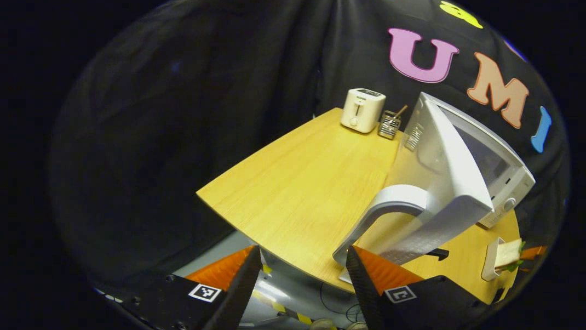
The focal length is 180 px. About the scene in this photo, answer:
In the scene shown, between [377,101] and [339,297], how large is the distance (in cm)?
107.6

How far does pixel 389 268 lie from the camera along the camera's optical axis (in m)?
0.087

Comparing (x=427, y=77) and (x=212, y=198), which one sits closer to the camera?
(x=212, y=198)

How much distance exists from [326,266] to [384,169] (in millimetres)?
367

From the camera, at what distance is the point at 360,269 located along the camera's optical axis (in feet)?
0.307

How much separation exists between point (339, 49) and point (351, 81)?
212mm

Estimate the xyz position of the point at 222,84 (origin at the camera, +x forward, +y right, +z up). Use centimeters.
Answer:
(45.1, -21.9, 28.0)

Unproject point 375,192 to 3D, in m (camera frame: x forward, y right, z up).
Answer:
(0.385, 0.199, -0.074)

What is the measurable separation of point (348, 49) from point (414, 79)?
0.365 metres

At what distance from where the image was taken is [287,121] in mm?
874

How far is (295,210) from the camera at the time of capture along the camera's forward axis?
32.5cm

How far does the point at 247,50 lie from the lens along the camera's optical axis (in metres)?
0.437

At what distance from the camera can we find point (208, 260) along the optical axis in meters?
0.779

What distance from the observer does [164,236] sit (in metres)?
0.503

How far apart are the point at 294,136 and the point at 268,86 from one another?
25.8 centimetres

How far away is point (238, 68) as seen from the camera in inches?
18.05

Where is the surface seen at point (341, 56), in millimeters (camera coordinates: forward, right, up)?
(709, 230, 636)

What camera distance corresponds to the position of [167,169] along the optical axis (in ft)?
1.415

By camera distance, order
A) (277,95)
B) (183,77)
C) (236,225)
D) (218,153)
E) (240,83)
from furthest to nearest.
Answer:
1. (277,95)
2. (218,153)
3. (240,83)
4. (183,77)
5. (236,225)

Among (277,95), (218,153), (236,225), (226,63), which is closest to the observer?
(236,225)

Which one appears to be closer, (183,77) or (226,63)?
(183,77)

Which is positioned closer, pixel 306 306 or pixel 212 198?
pixel 212 198

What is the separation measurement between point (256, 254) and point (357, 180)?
1.149ft
